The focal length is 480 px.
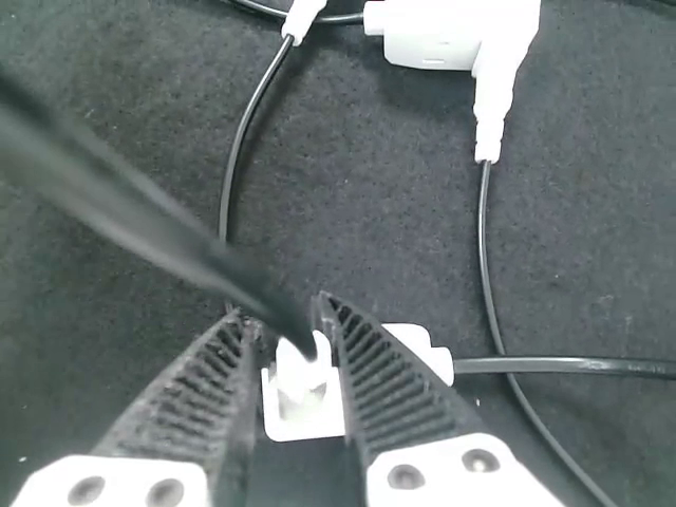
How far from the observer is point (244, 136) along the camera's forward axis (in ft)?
0.535

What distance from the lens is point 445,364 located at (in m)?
0.131

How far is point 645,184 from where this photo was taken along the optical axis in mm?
175

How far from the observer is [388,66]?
17.5 cm

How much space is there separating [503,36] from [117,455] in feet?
0.500

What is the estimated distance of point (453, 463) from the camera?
7.6cm

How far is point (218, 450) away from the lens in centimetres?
8.0

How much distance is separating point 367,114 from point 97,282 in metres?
0.106

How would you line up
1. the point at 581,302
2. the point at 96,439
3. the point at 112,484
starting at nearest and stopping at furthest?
the point at 112,484 → the point at 96,439 → the point at 581,302

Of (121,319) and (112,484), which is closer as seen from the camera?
(112,484)

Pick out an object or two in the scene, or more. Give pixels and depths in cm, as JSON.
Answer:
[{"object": "white plug", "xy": [307, 406], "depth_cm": 11.7}]

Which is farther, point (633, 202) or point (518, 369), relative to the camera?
point (633, 202)

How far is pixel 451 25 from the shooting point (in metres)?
0.153

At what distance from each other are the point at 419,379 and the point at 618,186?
0.410 ft

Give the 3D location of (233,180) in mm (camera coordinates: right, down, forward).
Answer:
(-33, -23, 162)

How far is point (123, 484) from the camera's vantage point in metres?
0.072

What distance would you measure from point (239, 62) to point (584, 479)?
7.05 inches

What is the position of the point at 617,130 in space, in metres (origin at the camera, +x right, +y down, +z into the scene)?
(0.106, -0.043, 0.179)
